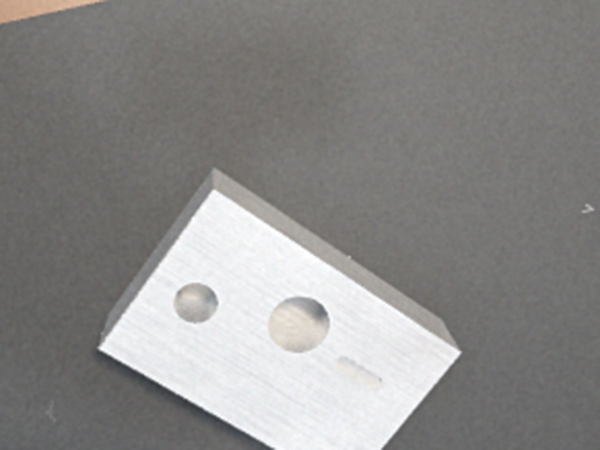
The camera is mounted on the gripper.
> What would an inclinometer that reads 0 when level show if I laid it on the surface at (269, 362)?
About 0 degrees
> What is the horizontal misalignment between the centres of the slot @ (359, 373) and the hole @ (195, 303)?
About 6 cm
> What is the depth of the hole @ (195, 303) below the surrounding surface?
About 2 cm
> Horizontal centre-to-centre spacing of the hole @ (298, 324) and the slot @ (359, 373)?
About 3 cm
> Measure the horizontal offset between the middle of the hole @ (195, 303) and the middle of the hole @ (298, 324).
About 4 cm
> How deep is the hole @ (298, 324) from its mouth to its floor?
About 2 cm
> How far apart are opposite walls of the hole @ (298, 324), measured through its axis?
About 2 cm
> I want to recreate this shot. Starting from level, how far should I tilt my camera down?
About 71 degrees
